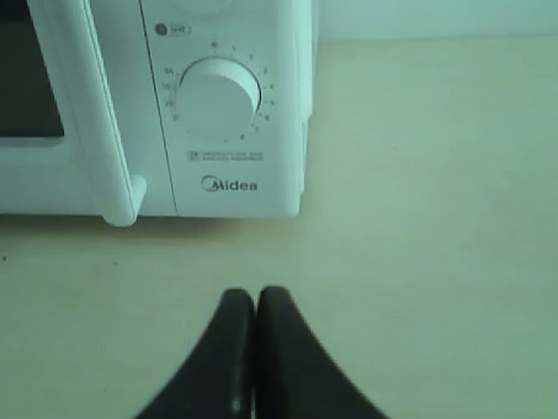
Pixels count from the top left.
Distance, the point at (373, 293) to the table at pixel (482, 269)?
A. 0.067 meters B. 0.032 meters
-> A
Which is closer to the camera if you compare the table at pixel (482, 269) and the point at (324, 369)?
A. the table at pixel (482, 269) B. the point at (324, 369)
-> B
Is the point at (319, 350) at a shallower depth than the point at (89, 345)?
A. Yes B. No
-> A
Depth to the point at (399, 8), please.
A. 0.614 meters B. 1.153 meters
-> A
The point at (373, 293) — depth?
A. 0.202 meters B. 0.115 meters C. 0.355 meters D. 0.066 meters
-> C
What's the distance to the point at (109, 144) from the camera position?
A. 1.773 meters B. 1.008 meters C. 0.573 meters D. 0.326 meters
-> D
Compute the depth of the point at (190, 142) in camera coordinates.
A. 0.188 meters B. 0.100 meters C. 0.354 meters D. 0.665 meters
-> C
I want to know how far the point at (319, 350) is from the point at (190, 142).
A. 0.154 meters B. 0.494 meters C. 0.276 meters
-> C
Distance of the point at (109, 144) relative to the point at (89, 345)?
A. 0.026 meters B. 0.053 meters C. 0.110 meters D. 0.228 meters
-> C
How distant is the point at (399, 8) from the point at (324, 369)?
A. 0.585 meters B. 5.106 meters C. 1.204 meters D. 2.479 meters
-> A
